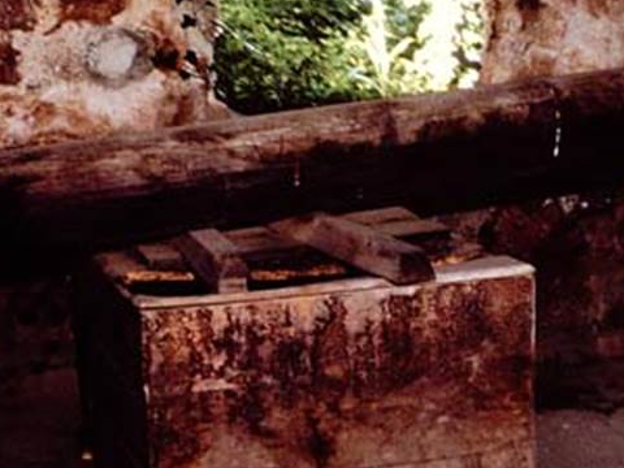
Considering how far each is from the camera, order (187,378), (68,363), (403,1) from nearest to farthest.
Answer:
(187,378), (68,363), (403,1)

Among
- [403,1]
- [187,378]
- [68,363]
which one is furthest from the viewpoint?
[403,1]

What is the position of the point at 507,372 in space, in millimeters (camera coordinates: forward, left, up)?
(3137, -539, -383)

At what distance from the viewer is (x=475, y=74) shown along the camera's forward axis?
500 centimetres

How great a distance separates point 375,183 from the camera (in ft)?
11.1

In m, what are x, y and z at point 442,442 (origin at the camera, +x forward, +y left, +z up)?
(3.12, -0.36, -0.57)

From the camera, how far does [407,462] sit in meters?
3.11

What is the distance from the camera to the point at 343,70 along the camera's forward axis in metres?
8.14

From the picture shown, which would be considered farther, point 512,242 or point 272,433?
point 512,242

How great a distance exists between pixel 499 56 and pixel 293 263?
2.00 m

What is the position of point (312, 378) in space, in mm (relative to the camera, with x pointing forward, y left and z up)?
(3029, -3, -379)

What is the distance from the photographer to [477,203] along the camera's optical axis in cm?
411

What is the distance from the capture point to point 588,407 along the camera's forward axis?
4170mm

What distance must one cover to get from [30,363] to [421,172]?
1.89 meters

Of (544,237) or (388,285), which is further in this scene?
(544,237)

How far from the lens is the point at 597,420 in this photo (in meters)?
4.03

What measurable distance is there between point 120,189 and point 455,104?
0.99 m

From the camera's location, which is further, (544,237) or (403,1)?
(403,1)

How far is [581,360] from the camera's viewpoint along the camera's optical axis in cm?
477

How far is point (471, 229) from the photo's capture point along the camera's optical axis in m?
4.85

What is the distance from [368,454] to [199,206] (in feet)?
2.74

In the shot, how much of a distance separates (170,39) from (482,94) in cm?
150

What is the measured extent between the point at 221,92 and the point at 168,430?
527 cm
